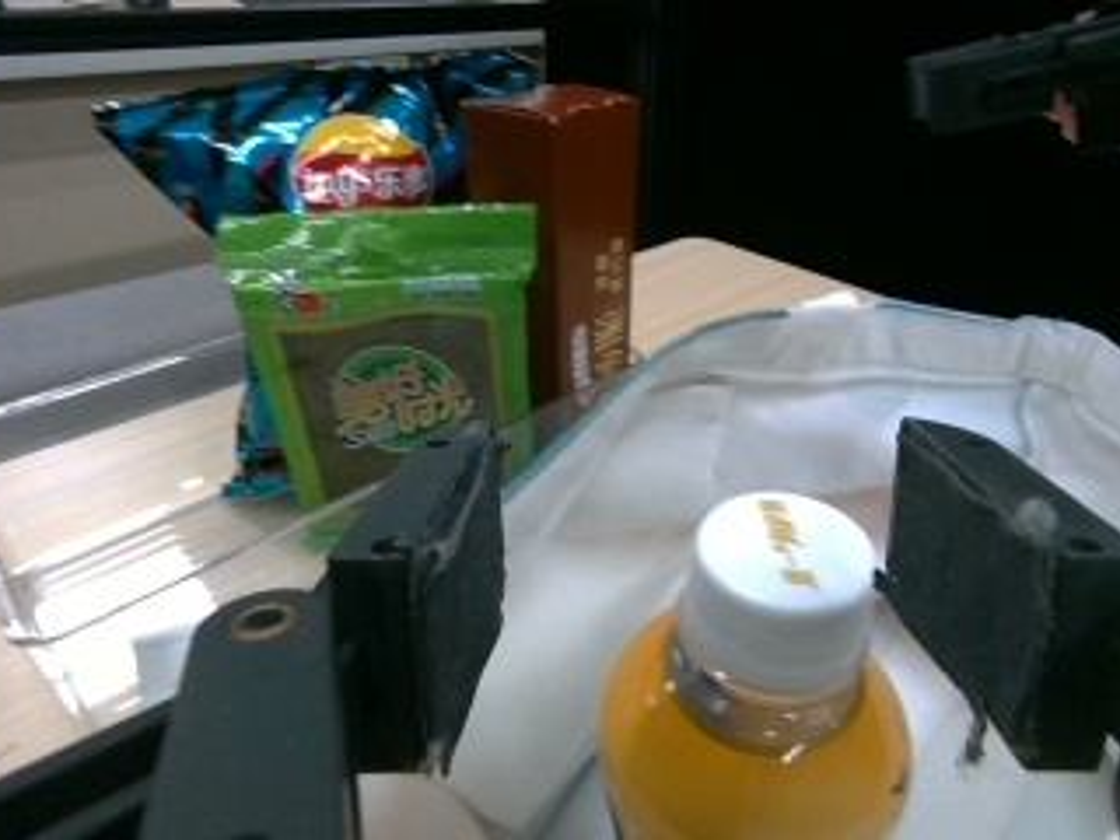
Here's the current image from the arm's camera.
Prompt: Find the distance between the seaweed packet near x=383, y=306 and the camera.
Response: About 28.7 cm

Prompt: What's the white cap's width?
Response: About 2.9 cm

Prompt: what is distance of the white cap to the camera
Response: About 11.6 cm

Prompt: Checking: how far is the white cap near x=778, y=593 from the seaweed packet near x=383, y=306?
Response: About 21.9 cm

